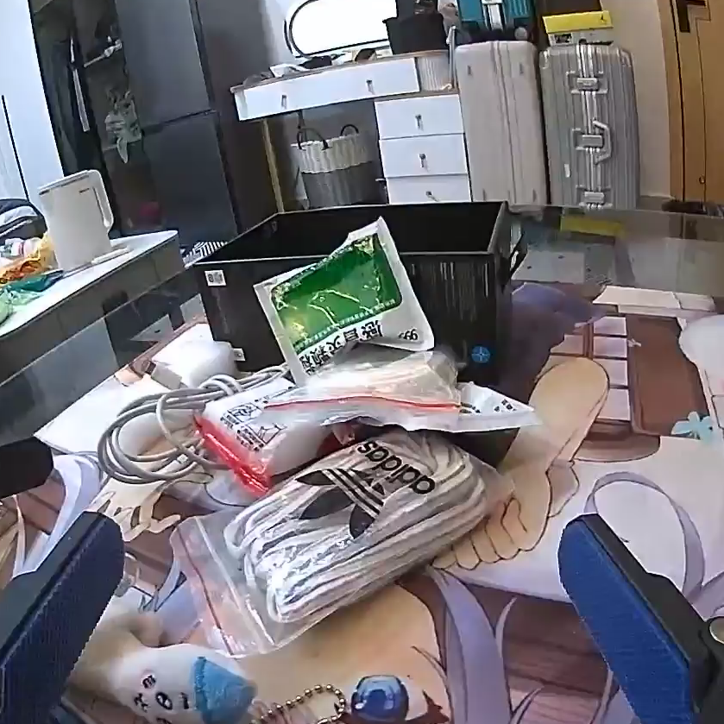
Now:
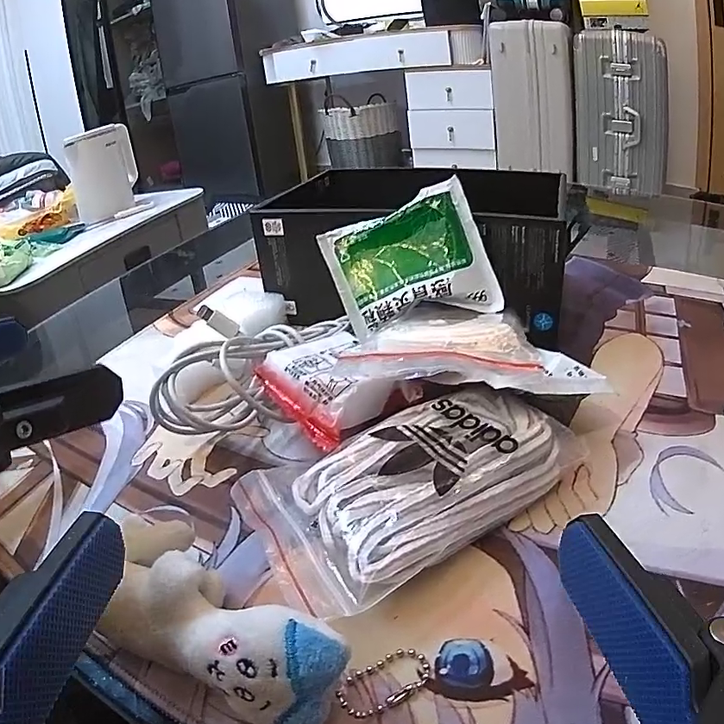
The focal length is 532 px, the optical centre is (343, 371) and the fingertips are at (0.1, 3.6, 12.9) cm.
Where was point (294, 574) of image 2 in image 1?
[217, 614]
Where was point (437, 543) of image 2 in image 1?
[352, 583]
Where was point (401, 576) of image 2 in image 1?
[315, 616]
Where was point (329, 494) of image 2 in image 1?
[254, 538]
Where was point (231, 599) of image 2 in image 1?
[167, 637]
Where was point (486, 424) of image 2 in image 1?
[406, 465]
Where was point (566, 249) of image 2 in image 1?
[499, 281]
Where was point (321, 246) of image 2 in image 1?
[258, 295]
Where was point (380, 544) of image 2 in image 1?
[297, 585]
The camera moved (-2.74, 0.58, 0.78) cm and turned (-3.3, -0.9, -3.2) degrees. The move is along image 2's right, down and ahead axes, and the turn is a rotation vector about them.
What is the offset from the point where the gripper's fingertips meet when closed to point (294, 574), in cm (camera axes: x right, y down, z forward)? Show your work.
Match in image 1: (217, 614)
Lens distortion: too large to triangulate
Depth by eye ≈ 15.3 cm
Right of the camera ≈ -1.5 cm
Down from the camera ≈ 6.2 cm
Offset = (right, down, depth) - fingertips = (-1.5, 6.2, 15.3) - (0.1, 3.6, 12.9) = (-1.6, 2.6, 2.4) cm
Is that point where the fingertips would close? no
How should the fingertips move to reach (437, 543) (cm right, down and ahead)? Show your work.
Match in image 1: (352, 583)
Lens distortion: small
With the camera's turn undone = (352, 583) rotated by (3.3, 0.9, 3.2) degrees = (349, 549)
Shift in x = 349 - 437 = -88 px
Pixels from centre = 349 - 343 = 6 px
Depth = (focal length * move right - pixels from centre * move ahead) / shift = (532 * (-2.74) - 6 * 0.78) / (-88) = (-1457.68 - 4.68) / (-88) = -1462.36 / (-88) = 16.6 cm
Right of the camera ≈ 3.1 cm
Down from the camera ≈ 5.6 cm
Offset = (right, down, depth) - fingertips = (3.1, 5.6, 16.6) - (0.1, 3.6, 12.9) = (3.0, 2.0, 3.7) cm
Is that point where the fingertips would close? no
